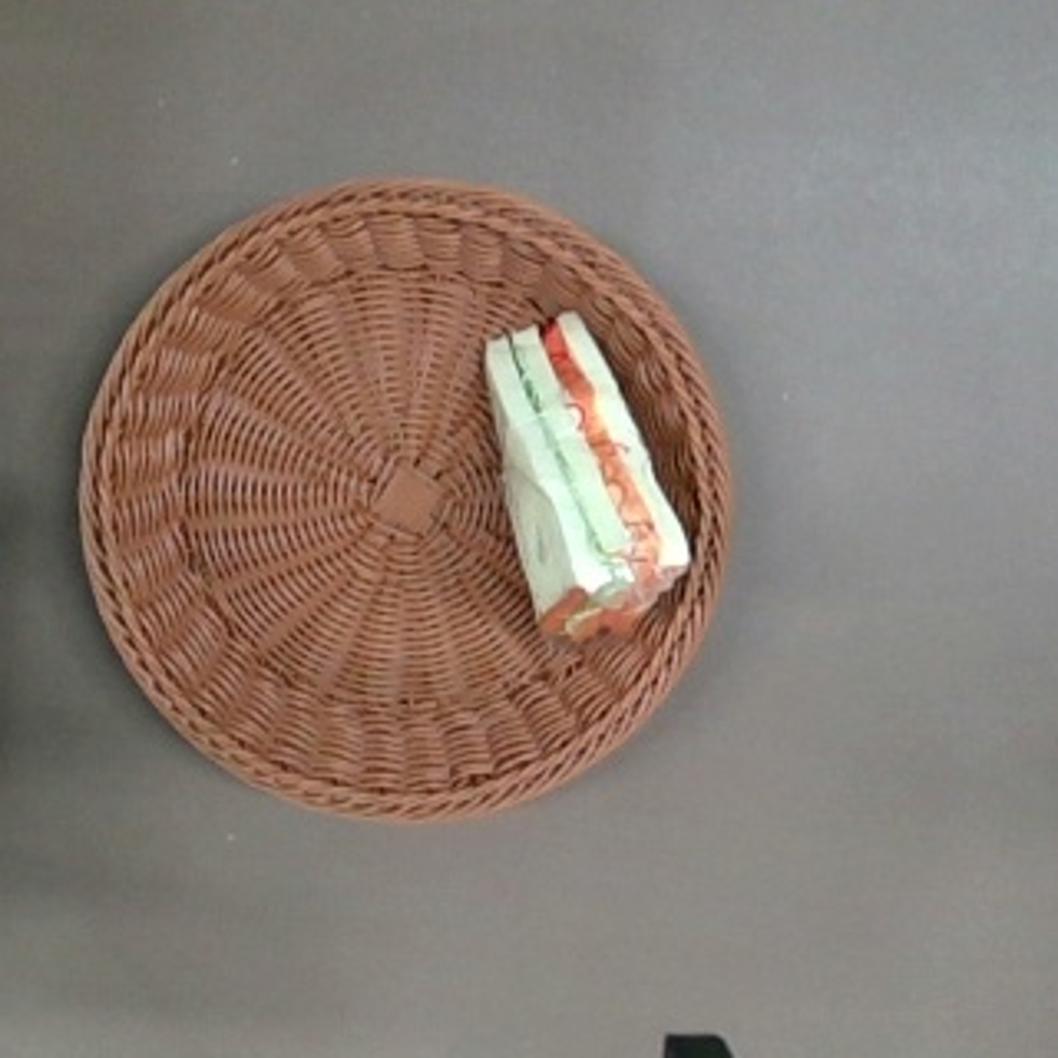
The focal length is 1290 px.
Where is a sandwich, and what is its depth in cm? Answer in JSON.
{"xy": [583, 467], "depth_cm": 53.6}
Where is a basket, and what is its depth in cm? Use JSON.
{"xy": [305, 520], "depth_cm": 61.0}
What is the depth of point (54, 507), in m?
0.623
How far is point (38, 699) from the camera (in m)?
0.640
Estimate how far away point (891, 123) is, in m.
0.601
